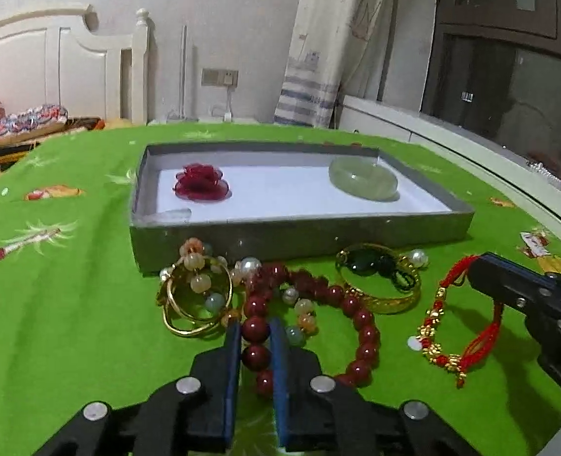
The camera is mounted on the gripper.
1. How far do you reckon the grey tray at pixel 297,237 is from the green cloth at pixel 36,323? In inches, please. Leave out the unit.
6.3
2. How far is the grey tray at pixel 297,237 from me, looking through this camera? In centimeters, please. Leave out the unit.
18.5
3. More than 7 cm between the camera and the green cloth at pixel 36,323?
yes
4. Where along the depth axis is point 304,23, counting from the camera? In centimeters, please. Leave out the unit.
104.7
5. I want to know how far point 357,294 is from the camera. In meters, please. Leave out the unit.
0.164
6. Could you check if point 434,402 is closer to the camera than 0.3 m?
yes
